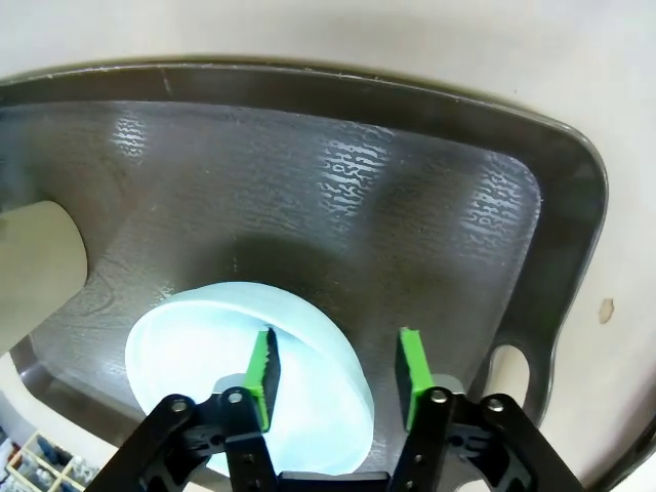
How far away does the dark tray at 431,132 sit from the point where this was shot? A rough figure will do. Approx. 5 inches
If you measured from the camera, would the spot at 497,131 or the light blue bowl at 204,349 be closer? The spot at 497,131
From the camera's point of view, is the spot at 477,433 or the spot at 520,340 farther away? The spot at 520,340
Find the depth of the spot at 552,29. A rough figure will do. Approx. 5 inches
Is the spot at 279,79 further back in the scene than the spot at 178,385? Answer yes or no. No
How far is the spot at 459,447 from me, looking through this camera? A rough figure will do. Approx. 4 inches
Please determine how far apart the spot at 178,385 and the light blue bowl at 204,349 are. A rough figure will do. Approx. 1 inch
